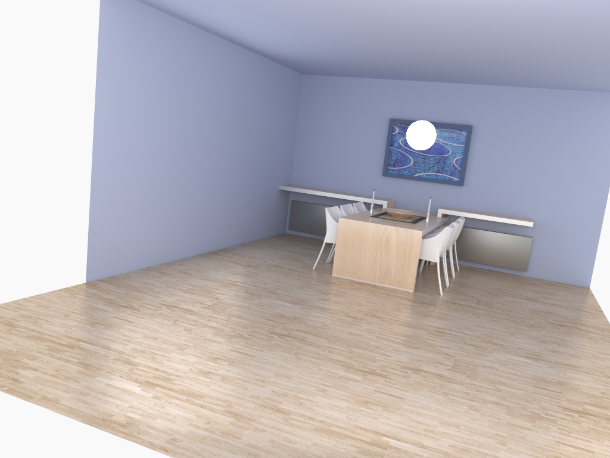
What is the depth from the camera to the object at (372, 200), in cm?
717.1
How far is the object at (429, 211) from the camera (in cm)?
689.3
